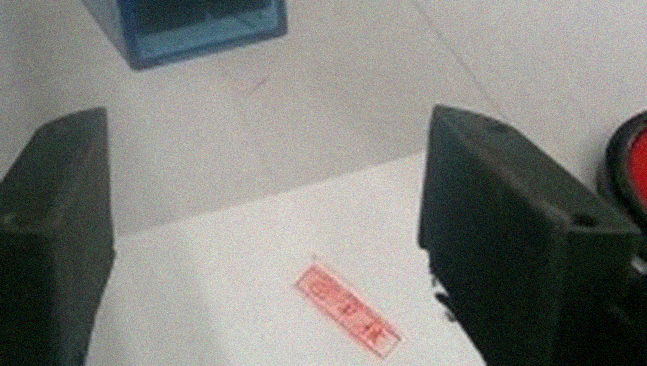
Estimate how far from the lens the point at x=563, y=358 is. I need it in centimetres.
8
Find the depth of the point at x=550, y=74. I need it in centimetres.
28
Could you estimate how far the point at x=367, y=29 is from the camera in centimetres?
30
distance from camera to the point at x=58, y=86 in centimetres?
28
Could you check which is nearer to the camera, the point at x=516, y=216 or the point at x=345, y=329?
point at x=516, y=216
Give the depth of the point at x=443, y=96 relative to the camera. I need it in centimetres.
28
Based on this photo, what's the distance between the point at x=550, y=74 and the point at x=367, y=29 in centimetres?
7
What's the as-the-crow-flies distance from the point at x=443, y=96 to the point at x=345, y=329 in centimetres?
11
